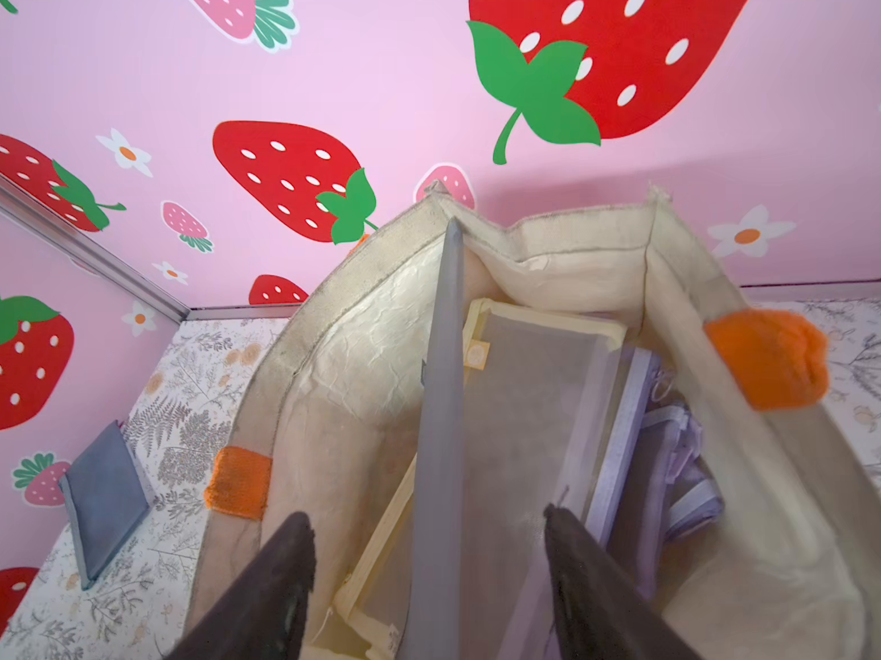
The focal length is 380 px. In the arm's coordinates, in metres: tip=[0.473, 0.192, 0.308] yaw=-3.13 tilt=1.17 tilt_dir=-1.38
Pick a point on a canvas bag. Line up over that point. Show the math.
Canvas bag: pixel (799, 584)
Where the gripper would land: (536, 597)
Gap right in the picture ≈ 0.113 m
Gap up in the picture ≈ 0.001 m
Picture right, in the arm's axes = (cos(yaw), sin(yaw)) = (cos(-3.13), sin(-3.13)) = (-1.000, -0.012)
Picture up, in the arm's axes = (-sin(yaw), cos(yaw)) = (0.012, -1.000)
Move = gap right × picture right + gap up × picture up = 0.113 × (-1.000, -0.012) + 0.001 × (0.012, -1.000) = (-0.113, -0.002) m
Goal = tip + move = (0.473, 0.192) + (-0.113, -0.002) = (0.360, 0.190) m
Distance to move = √((-0.113)² + (-0.002)²) = 0.113 m
Lined up before the move (within 0.02 m)? 0.113 ≥ 0.02, so no
